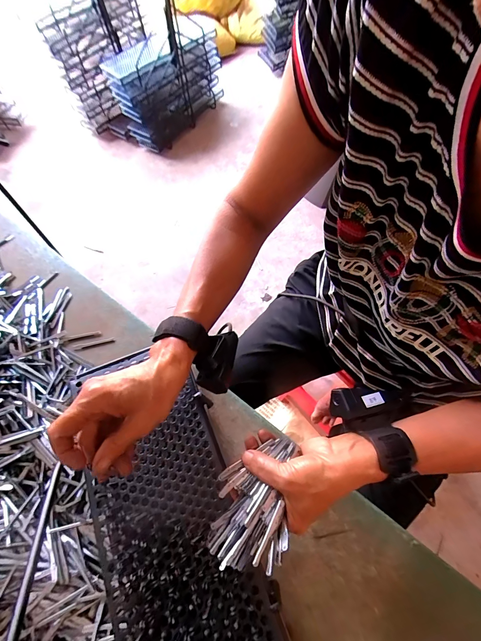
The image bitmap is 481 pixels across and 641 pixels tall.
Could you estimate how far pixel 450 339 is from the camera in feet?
0.895

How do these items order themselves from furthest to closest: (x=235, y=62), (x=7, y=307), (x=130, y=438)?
(x=235, y=62) → (x=7, y=307) → (x=130, y=438)

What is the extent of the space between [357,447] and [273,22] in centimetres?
236.0

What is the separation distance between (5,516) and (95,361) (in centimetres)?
21.3

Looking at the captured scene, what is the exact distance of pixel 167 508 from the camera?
30.9 centimetres

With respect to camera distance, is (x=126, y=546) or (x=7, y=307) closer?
(x=126, y=546)

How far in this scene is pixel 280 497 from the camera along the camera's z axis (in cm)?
26.5

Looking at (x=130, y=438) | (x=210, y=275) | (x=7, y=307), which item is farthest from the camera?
(x=7, y=307)

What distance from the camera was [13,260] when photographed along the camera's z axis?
565mm

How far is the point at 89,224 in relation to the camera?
54.59 inches

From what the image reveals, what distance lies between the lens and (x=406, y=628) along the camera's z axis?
0.972 ft

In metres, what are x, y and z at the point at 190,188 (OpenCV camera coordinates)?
(-0.238, -0.630, 1.467)

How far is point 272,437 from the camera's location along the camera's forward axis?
1.033 ft

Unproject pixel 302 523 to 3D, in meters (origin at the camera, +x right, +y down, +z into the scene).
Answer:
(0.057, 0.185, 0.257)

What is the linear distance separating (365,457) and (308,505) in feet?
0.217

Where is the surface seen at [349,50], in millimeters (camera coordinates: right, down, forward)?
(70, -171, 197)

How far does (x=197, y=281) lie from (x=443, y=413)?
0.294m

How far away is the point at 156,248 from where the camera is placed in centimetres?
129.3

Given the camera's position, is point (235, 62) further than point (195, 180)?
Yes

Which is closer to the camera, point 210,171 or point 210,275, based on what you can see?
point 210,275

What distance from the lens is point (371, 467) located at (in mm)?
253

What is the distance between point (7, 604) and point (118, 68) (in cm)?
177.5

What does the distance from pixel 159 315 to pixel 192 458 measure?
2.936 feet
